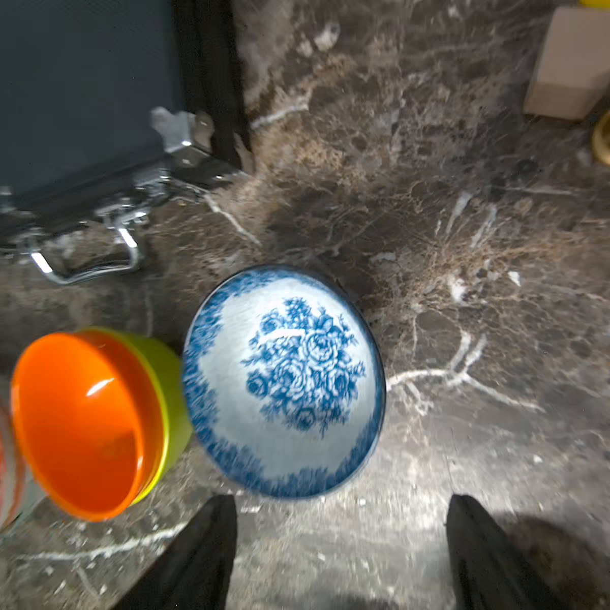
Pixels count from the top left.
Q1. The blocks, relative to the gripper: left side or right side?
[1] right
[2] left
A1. [1]

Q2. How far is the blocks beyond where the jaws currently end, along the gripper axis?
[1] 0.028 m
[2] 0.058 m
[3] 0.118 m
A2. [3]

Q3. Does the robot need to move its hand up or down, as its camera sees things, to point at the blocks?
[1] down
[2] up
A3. [2]

